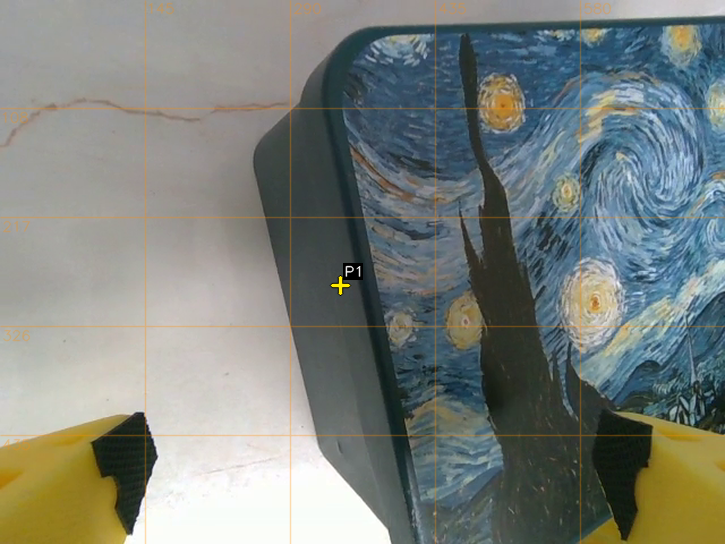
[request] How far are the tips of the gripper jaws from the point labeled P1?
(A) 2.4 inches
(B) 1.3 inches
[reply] (B) 1.3 inches
